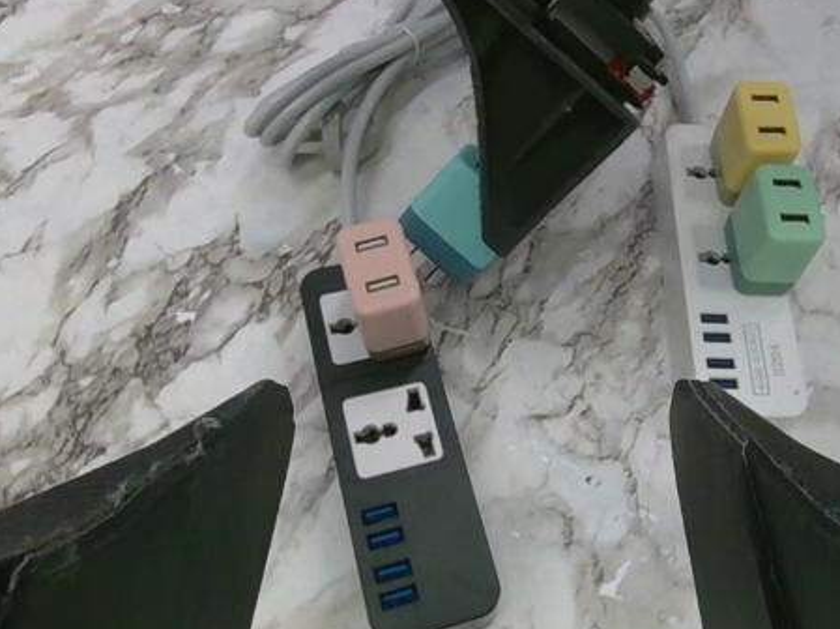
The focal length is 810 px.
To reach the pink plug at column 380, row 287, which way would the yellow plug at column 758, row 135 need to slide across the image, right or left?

Left.

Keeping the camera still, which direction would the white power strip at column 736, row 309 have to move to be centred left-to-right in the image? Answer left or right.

Left.

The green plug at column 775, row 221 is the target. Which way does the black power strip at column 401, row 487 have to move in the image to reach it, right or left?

Right.

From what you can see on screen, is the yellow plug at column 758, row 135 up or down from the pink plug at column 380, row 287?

Up.

